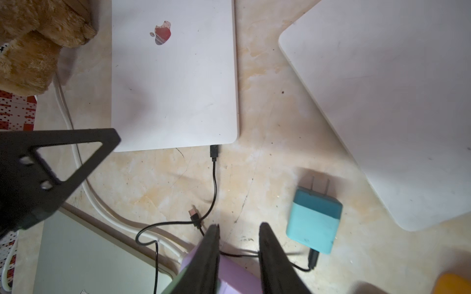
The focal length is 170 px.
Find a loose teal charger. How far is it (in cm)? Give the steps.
Pixel: (315, 221)
Endpoints: (306, 245), (321, 193)
Size in the image = √((321 − 306)² + (245 − 193)²) = 54 px
Physical size ≈ 4.8 cm
Distance = focal length × physical size ÷ size in the image = 170 × 4.8 ÷ 54 = 15.1 cm
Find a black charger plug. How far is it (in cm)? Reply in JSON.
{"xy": [214, 151], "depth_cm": 20.6}
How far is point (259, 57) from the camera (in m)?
0.20
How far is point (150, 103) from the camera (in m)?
0.24
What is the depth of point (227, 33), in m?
0.20
